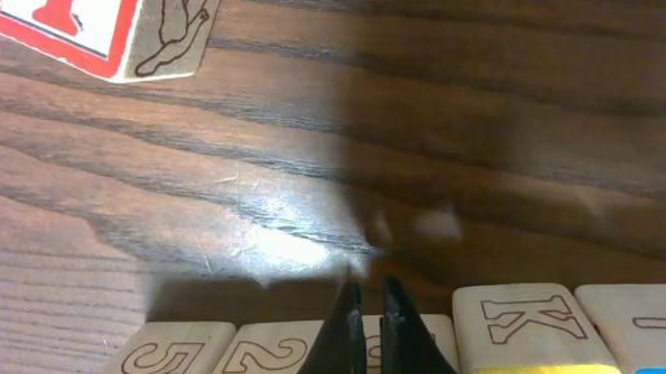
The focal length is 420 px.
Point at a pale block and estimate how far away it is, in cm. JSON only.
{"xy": [533, 349], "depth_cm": 8.4}
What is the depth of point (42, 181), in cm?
12.0
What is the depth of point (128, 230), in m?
0.12
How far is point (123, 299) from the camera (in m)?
0.13
